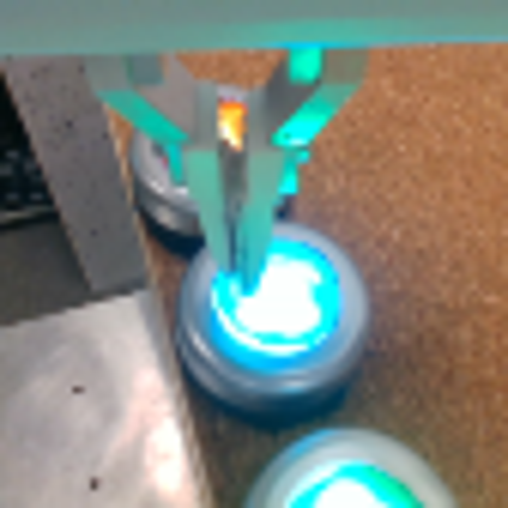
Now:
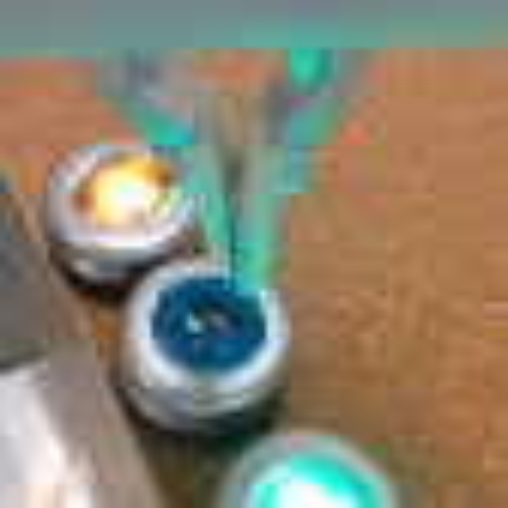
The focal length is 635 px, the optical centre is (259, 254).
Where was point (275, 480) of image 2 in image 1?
[322, 480]
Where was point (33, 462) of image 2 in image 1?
[127, 388]
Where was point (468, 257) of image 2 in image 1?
out of view
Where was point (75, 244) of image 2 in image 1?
[155, 193]
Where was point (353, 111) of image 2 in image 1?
[490, 72]
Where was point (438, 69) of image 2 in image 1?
out of view
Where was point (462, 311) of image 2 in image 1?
out of view
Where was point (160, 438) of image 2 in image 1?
[215, 406]
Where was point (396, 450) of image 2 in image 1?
[472, 466]
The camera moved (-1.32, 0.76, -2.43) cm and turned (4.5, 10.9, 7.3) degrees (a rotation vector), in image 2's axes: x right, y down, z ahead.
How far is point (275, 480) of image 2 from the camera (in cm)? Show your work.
Match in image 1: (322, 480)
Lens distortion: small
Corrected for the turn = (322, 480) rotated by (-4.5, -10.9, -7.3) degrees = (233, 534)
Disparity in y = 534 - 480 = 54 px
Pixels from centre = 534 - 254 = 280 px
Depth = (focal length × move down - pixels from centre × move ahead) / disparity = (635 × 0.76 - 280 × (-2.43)) / 54 = (482.6 - (-680.4)) / 54 = 1163 / 54 = 21.5 cm
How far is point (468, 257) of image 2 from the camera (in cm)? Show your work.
Match in image 1: out of view, so can't triangulate
Estimated depth ≈ 32.3 cm
